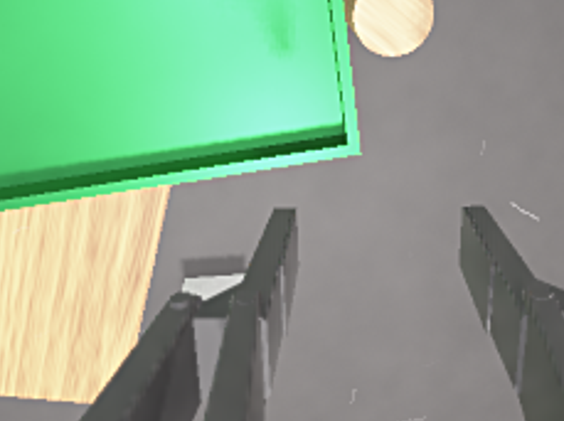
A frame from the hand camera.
Operator: From the camera, how far is the cylinder at (387, 11)?
Robot: 0.198 m
Operator: Next, the distance between the cylinder at (387, 11) and point (269, 208).
Robot: 0.139 m
Operator: What's the camera's distance to point (442, 358)?
Robot: 0.360 m
Operator: Camera-wise, point (269, 208) or point (358, 336), which is closer?
Robot: point (269, 208)
Operator: Point (358, 336) to point (432, 269), how far?
Robot: 0.068 m
Operator: What's the z-distance of point (432, 269) from the camera?
Robot: 0.320 m
Operator: How far off is point (70, 382) from whoever took this picture?
Robot: 0.358 m
